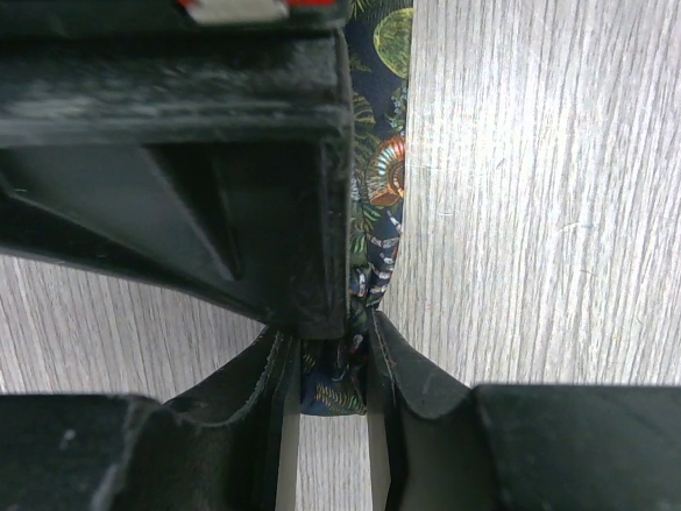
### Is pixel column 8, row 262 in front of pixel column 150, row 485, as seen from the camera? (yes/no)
no

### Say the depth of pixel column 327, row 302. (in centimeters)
approx. 9.8 cm

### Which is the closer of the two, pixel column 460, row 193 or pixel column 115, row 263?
pixel column 115, row 263

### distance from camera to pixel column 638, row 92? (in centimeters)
approx. 13.0 cm

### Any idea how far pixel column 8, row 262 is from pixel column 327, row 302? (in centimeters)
approx. 11.9 cm

